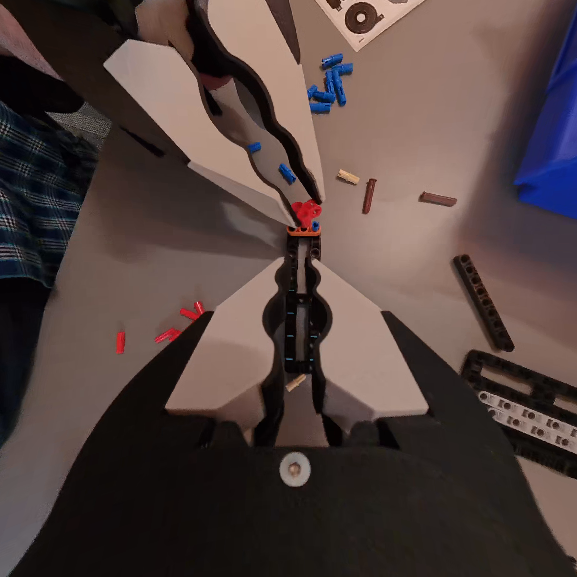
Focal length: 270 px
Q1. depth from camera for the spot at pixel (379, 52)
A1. 19.4 centimetres.

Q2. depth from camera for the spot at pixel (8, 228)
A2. 17.4 centimetres.

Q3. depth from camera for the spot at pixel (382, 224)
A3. 19.0 centimetres.

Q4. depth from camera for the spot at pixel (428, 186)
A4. 18.8 centimetres.

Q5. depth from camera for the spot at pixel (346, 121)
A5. 19.5 centimetres.

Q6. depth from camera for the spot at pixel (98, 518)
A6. 4.5 centimetres.

